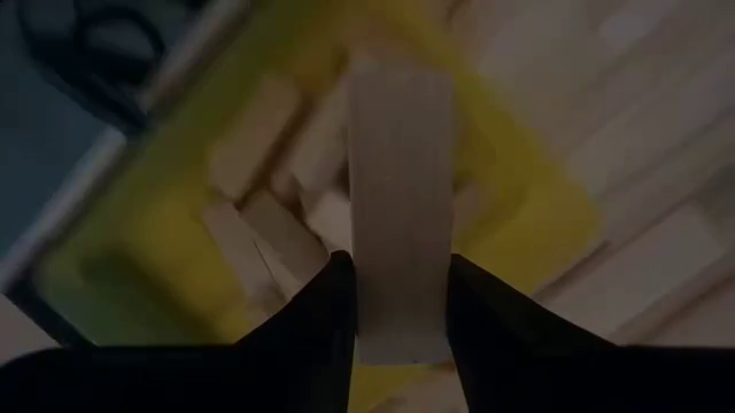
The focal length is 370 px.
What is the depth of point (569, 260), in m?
0.241
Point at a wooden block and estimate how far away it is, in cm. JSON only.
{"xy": [402, 122], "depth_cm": 9.2}
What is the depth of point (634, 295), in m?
0.241
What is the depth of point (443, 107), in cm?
9.2
